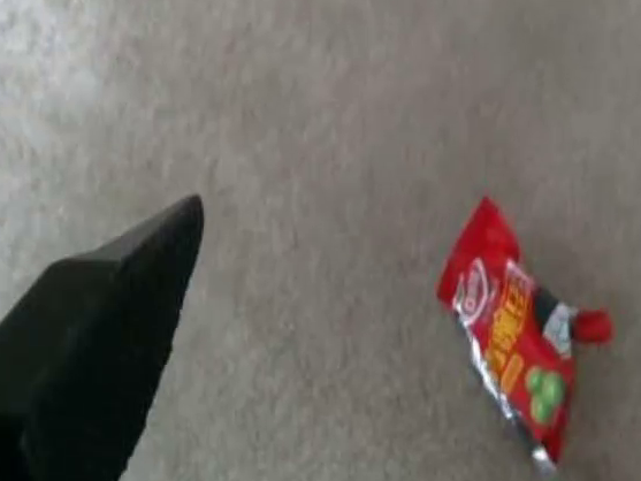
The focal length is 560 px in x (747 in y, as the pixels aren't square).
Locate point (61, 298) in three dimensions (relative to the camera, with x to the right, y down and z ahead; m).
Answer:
(-0.041, 0.007, 0.096)

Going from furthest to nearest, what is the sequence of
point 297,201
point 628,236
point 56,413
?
point 297,201 > point 628,236 > point 56,413

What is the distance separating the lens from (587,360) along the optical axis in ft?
0.73

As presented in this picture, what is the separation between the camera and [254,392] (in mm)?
260

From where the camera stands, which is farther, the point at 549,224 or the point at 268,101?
the point at 268,101

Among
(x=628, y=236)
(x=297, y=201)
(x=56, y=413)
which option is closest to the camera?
(x=56, y=413)

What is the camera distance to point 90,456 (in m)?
0.09

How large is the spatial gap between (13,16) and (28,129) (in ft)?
0.25

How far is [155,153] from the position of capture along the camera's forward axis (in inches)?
12.54

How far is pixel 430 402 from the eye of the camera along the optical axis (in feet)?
0.78

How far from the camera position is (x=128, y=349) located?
100 millimetres

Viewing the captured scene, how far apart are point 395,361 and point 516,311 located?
0.183ft

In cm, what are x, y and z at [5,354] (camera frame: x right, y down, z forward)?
(-4.4, 1.2, 8.6)

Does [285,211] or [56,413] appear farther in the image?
[285,211]

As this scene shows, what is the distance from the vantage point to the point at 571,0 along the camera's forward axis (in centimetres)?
27.4

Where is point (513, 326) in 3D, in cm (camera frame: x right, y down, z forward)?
(7.9, 2.6, 22.2)

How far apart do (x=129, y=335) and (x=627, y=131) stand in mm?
234

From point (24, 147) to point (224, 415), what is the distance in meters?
0.18

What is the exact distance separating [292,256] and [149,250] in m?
0.17

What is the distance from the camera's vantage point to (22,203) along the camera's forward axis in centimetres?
33.1

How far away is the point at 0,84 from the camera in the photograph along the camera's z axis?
1.206 ft

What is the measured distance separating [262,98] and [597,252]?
0.18 m
